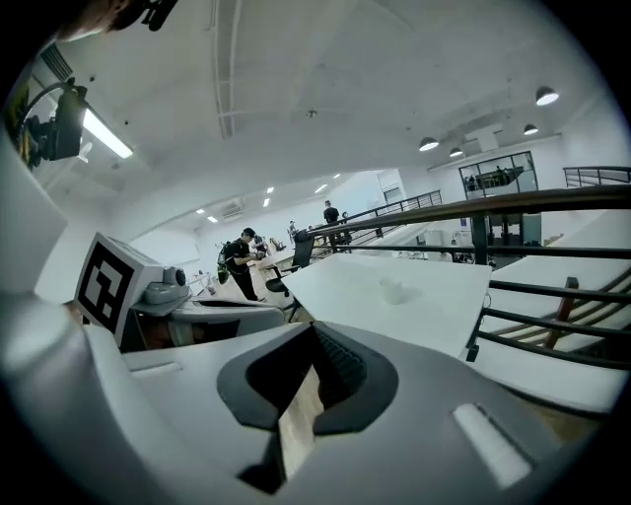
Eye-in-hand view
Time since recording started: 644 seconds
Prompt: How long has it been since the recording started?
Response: 644 seconds

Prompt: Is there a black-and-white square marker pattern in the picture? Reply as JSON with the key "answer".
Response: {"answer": "yes"}

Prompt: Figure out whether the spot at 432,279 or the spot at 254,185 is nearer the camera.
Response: The spot at 432,279

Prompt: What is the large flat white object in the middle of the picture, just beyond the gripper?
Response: It is a white table.

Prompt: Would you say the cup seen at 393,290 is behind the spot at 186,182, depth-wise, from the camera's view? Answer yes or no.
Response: No

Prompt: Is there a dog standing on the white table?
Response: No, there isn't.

